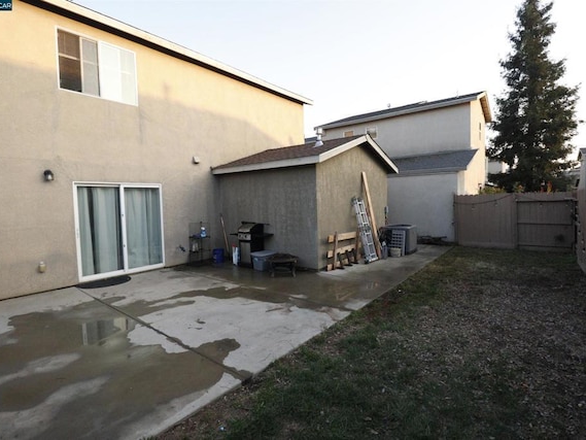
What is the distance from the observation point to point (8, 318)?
192 inches

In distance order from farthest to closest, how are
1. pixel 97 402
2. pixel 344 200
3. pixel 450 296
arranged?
pixel 344 200 > pixel 450 296 > pixel 97 402

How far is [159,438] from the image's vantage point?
229 centimetres

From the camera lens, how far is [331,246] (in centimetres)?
800

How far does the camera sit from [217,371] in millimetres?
3194

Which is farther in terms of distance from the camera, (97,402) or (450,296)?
(450,296)

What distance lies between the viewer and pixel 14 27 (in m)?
5.91

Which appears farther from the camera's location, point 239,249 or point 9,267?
point 239,249

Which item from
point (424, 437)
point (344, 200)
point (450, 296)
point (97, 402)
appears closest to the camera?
point (424, 437)

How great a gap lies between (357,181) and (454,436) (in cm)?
739

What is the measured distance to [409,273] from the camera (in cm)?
732

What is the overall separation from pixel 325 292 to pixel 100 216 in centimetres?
534

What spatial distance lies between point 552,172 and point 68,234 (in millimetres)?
20399

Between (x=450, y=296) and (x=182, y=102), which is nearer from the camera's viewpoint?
(x=450, y=296)

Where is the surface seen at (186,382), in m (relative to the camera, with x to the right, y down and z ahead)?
(-1.01, 1.55, 3.00)

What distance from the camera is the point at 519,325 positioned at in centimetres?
430

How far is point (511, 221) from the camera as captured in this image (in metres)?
10.1

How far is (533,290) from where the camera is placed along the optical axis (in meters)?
5.91

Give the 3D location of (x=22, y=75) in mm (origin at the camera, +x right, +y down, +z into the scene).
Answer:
(-5080, -2706, 5969)

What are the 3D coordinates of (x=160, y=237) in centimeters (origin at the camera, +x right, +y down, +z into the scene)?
(-348, 46, 828)

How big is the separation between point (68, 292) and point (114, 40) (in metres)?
5.65

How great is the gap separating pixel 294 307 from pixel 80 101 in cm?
625

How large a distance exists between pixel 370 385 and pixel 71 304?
5.27m
